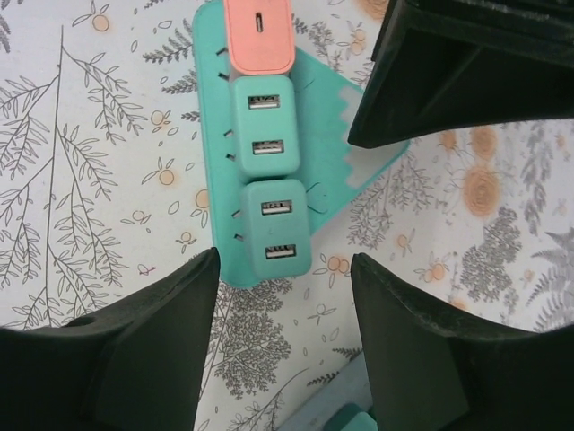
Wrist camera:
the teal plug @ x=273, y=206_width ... 2.9cm
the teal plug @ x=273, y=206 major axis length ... 4.3cm
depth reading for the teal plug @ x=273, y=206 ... 15.5cm
